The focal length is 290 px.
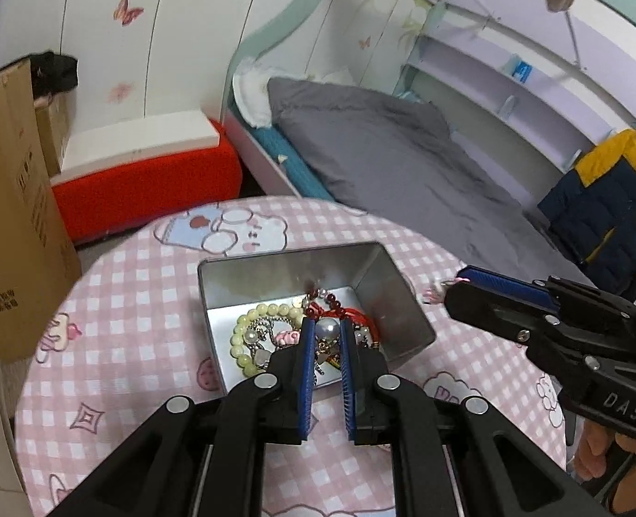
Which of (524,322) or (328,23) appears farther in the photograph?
(328,23)

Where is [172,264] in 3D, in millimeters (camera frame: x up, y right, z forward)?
(-6, -130, 232)

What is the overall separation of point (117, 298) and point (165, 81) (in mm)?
1155

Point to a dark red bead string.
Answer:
[326, 300]

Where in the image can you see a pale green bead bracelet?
(246, 320)

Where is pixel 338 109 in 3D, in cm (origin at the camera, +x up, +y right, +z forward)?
(62.7, 8.3, 109.4)

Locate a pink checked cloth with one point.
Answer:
[131, 294]

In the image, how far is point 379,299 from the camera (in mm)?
236

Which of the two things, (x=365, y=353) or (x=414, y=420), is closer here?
(x=414, y=420)

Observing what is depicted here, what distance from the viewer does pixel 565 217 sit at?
2.958 ft

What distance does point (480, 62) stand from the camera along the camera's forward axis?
3.741ft

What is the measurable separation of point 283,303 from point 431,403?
6.87 inches

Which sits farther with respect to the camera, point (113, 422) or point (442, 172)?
point (442, 172)

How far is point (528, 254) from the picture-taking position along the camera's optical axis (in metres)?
0.824

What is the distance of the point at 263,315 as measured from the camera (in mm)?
223

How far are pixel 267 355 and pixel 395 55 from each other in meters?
1.855

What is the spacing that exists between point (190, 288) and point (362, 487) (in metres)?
0.207

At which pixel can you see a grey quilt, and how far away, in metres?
(399,163), 0.949 metres

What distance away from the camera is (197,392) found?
0.173 m

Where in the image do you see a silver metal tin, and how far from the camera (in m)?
[391,290], 0.222 m

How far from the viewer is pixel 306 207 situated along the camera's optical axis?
0.329m

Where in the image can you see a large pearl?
(327, 327)

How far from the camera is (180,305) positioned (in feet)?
0.693
